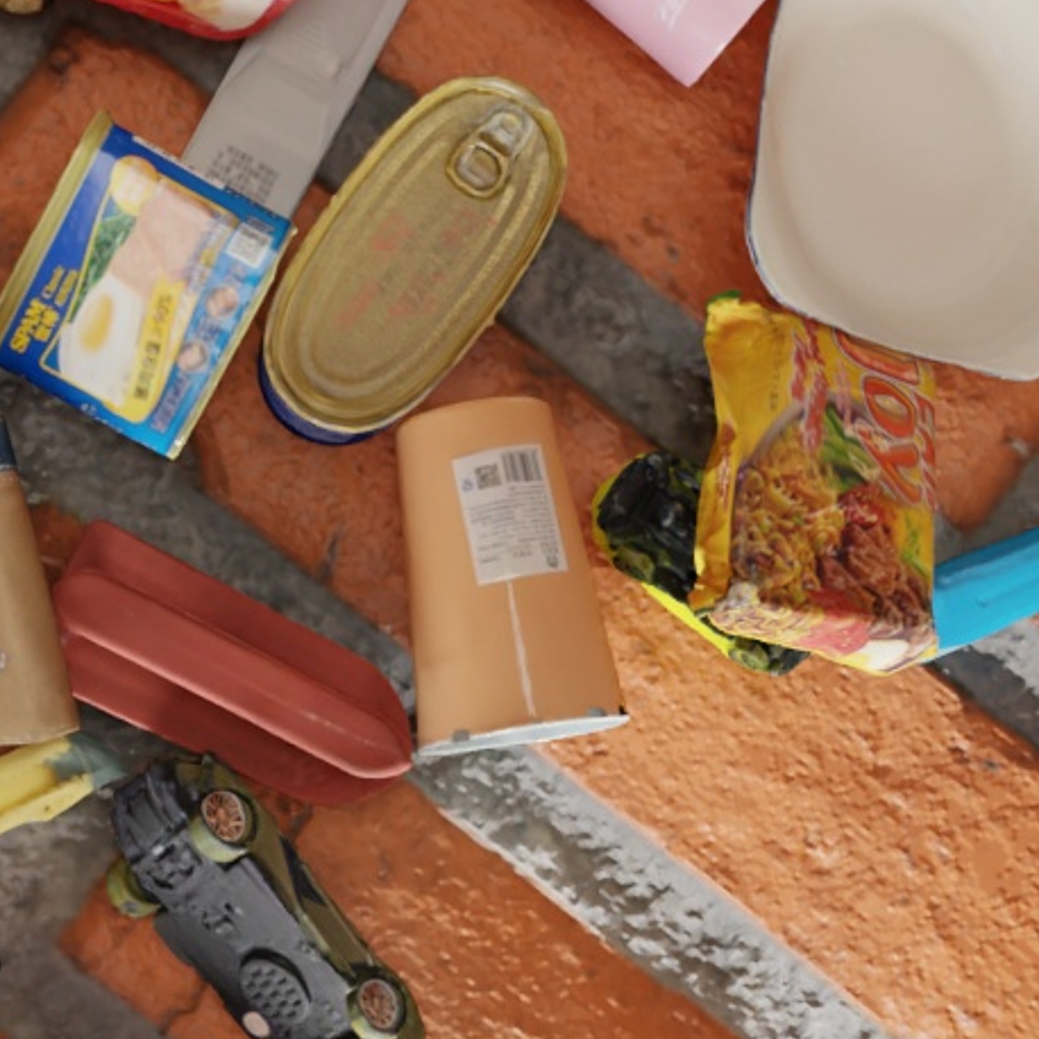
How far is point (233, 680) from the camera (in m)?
0.729
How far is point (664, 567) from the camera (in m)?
0.778
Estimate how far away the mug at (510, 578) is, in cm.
76.8
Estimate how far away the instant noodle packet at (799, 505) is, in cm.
77.2
